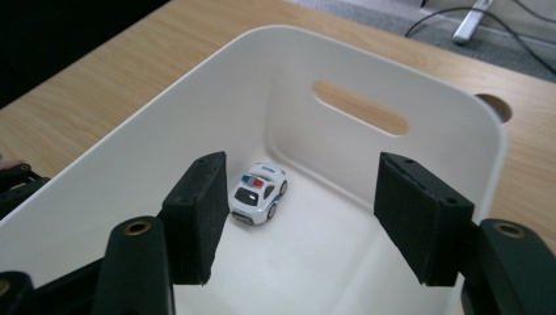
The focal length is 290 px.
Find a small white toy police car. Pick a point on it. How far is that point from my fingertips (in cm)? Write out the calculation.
Where the fingertips would meet: pixel (300, 173), depth ~ 11.2 cm
Small white toy police car: pixel (258, 192), depth ~ 25.9 cm
Ahead = object depth - fingertip depth = 25.9 - 11.2 = 14.7 cm
Right of the fingertips ~ -2.6 cm
Down from the fingertips ~ 2.5 cm
Total distance = sqrt(ahead**2 + right**2 + down**2) = sqrt(14.7**2 + (-2.6)**2 + 2.5**2) = 15.1 cm
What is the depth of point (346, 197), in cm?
28.9
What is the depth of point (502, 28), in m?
1.425
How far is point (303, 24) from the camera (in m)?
0.469
